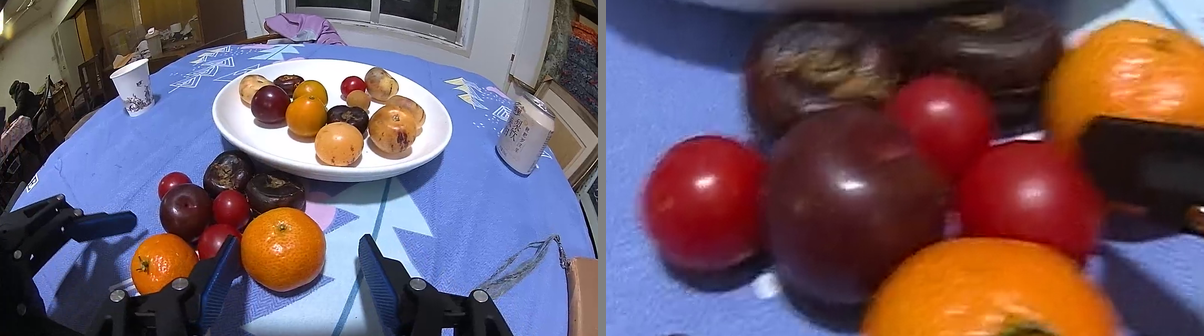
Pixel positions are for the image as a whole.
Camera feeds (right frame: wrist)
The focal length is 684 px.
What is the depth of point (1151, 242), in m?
0.155
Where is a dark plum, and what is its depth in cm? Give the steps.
Position in the image: (857, 204)
Edge pixels: (773, 266), (914, 140)
Span in pixels = √((914 − 773)² + (266 − 140)²) = 189 px
Real span ≈ 3.7 cm
Distance = focal length × real span ÷ span in pixels = 684 × 3.7 ÷ 189 = 13.4 cm
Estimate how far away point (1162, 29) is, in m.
0.148
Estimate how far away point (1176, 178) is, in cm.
11.2
